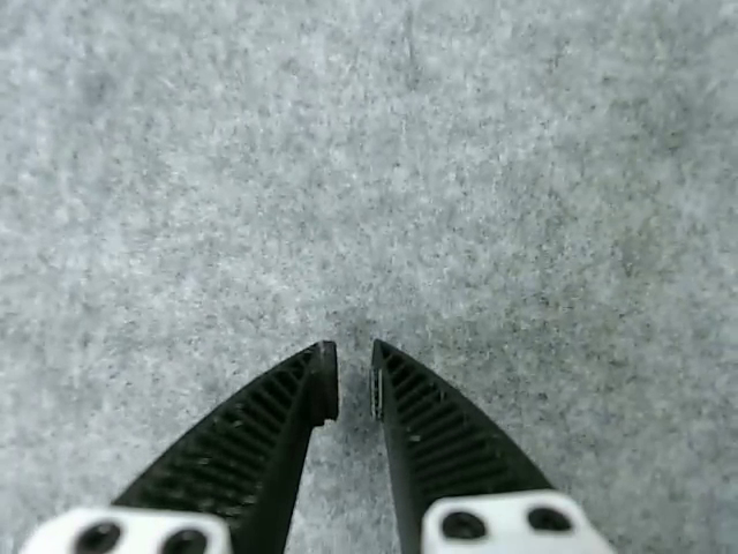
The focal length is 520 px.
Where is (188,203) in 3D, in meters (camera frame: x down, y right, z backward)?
(-0.017, -0.044, -0.137)

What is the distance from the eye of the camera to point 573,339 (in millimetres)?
125

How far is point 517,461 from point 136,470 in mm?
96

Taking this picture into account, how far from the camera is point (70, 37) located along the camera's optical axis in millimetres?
145

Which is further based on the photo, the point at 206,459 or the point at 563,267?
the point at 563,267

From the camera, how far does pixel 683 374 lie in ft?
0.400

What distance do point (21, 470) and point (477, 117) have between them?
147 millimetres

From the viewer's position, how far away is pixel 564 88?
13.0cm

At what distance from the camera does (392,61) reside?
0.442 ft

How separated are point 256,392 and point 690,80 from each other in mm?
125

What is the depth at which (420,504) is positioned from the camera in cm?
7.8

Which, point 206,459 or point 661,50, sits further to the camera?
point 661,50

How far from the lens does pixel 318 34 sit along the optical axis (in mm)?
137

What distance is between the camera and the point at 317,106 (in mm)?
136

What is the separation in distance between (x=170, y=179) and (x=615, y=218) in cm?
11.2

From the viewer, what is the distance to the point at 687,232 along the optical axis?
12.4 centimetres

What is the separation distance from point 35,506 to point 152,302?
2.36 inches

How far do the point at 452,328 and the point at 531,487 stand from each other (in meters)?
0.051

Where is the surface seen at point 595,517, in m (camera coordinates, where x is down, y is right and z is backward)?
(0.057, 0.055, -0.121)

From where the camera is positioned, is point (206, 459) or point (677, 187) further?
point (677, 187)

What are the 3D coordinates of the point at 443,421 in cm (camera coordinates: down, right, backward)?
(2.7, 1.6, -9.5)
